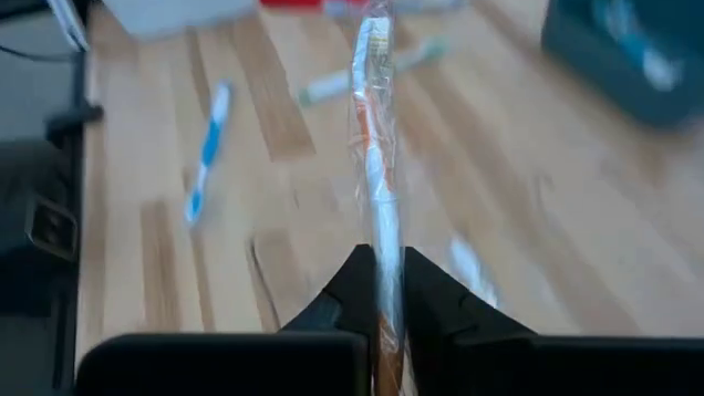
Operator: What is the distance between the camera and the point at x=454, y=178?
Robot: About 13.2 inches.
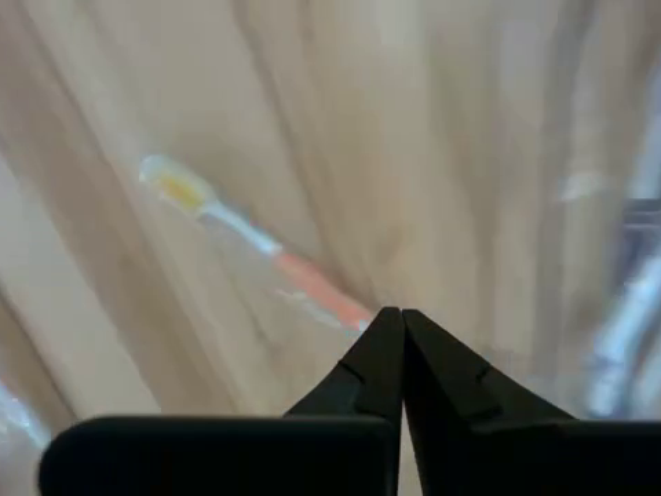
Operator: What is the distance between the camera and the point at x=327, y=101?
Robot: About 7.3 inches.
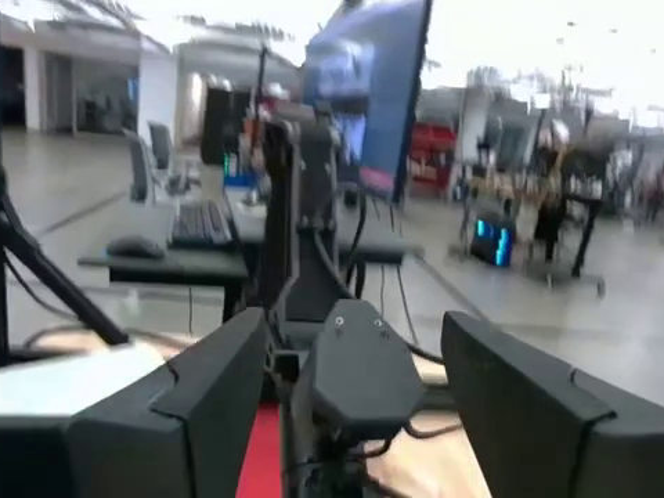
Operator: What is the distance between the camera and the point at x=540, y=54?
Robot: About 192.1 inches.
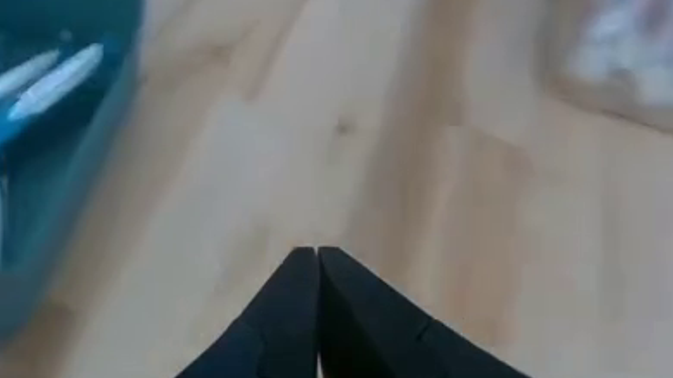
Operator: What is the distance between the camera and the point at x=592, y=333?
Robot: About 10.8 inches.
